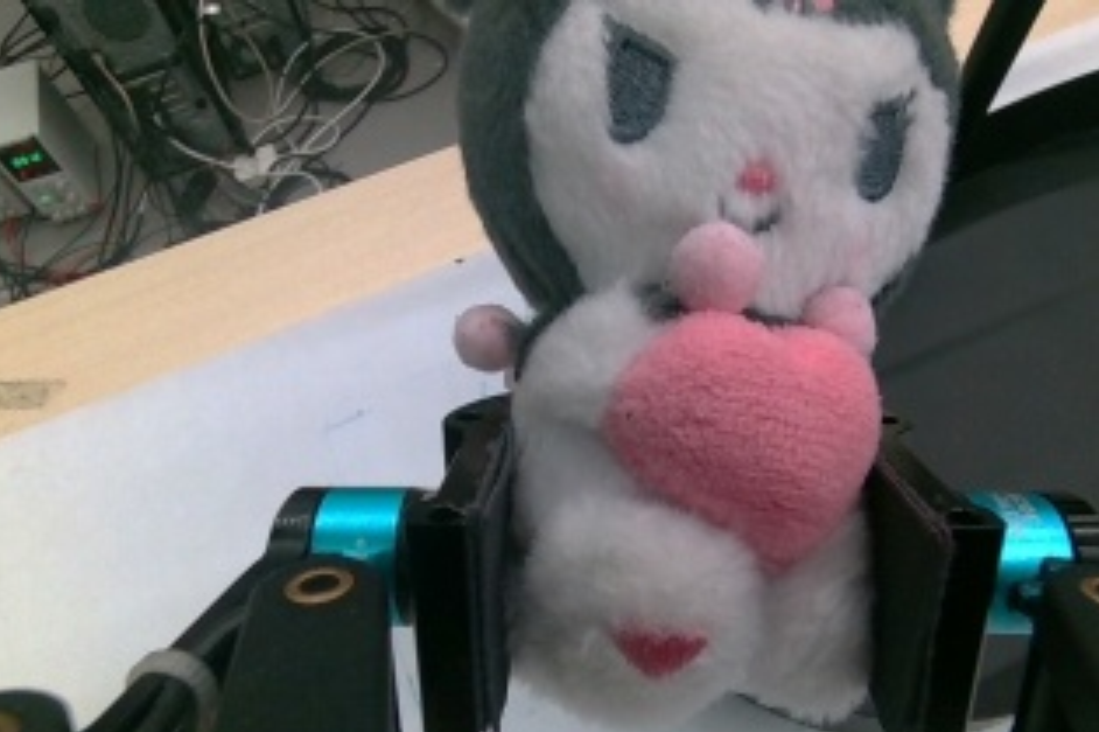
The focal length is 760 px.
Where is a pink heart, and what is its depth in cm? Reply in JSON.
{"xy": [740, 415], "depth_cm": 5.9}
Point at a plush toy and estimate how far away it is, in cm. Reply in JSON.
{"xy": [705, 138], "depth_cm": 6.5}
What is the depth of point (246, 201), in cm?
121.5
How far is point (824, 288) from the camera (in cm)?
7.1
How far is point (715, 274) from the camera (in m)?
0.064
